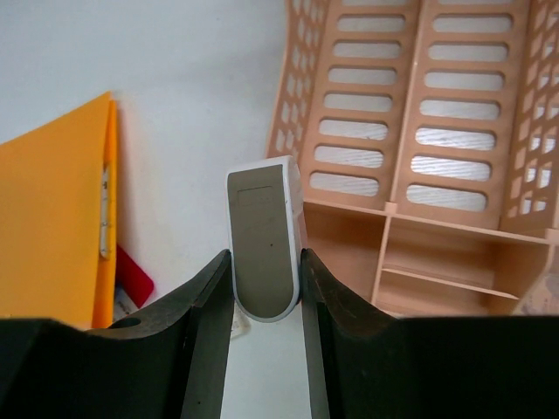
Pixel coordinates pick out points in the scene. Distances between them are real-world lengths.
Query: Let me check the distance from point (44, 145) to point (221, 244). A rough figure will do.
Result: 23 centimetres
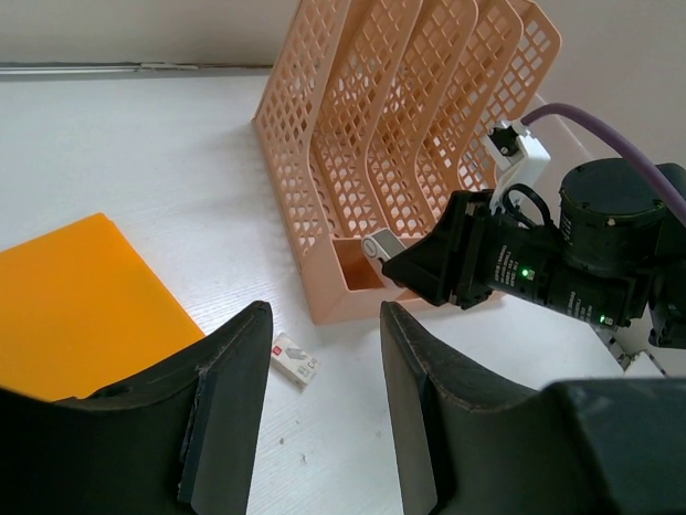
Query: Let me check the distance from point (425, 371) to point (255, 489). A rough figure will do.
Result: 37 centimetres
